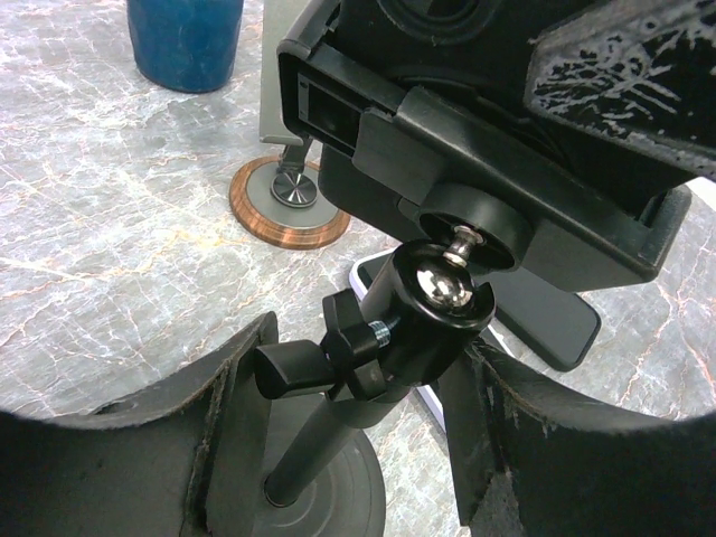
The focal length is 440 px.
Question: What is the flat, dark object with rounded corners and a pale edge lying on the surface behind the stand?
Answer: It looks like a smartphone lying on the surface.

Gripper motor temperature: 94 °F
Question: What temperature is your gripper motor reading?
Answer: My gripper motor is reading 94 °F.

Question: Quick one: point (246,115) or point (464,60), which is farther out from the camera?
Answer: It's point (246,115).

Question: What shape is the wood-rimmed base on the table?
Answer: It is round, like a disc.

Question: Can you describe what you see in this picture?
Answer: Black gripper fingers are around the ball joint of a black stand on a grey marble-patterned surface, with a phone-like object, a round wood-rimmed base and the lower part of a blue container also in view.

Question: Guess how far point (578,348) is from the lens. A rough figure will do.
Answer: 331mm, roughly.

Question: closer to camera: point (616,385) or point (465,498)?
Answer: Looks like point (465,498).

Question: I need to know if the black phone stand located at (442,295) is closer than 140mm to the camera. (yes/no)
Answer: yes

